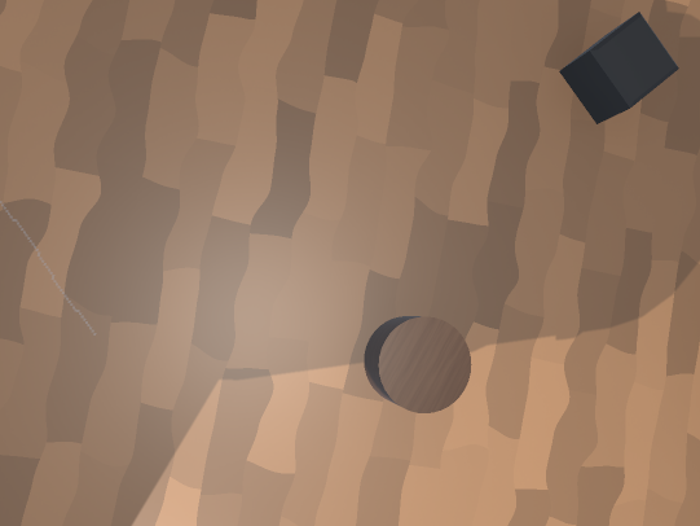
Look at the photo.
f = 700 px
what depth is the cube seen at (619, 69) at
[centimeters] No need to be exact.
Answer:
23 centimeters or so.
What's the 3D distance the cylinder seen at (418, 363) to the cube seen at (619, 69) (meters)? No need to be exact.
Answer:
Straight line: 0.12 meters.
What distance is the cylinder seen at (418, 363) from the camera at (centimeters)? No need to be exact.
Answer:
22 centimeters or so.
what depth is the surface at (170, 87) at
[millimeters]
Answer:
The surface at (170, 87) sits about 227 millimeters away.
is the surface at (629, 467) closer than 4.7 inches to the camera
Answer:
no
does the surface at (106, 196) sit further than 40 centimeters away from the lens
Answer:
no
